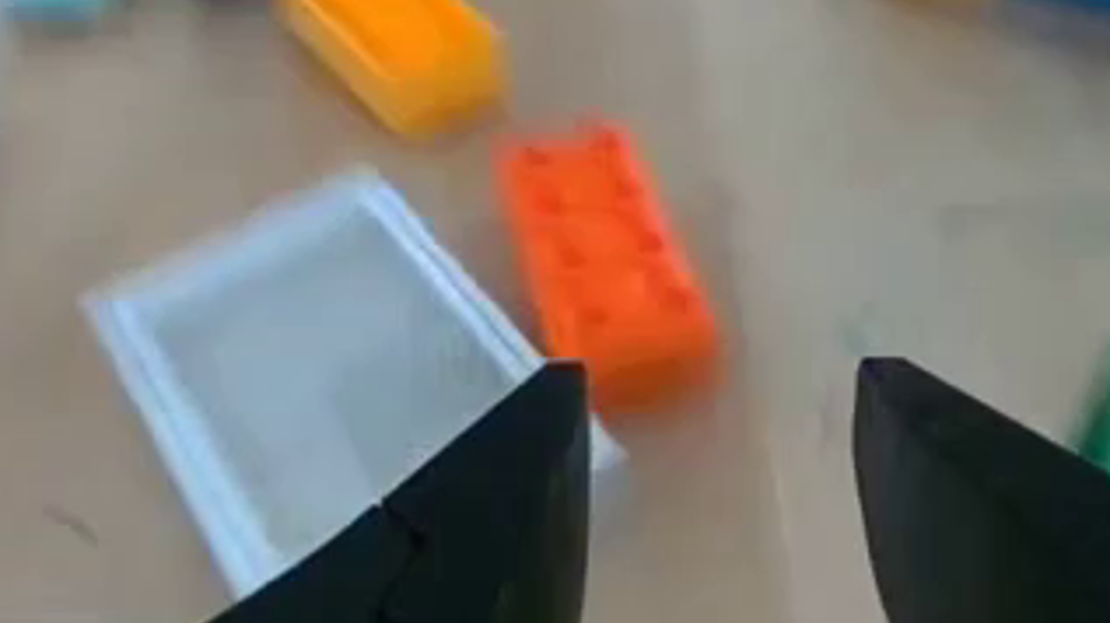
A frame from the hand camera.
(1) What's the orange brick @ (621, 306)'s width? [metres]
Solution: 0.031 m
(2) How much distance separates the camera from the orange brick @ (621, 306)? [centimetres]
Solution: 22.0 cm
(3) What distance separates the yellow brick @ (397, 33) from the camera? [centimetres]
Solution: 28.5 cm
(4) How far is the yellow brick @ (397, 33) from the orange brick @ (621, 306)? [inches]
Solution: 4.2 in
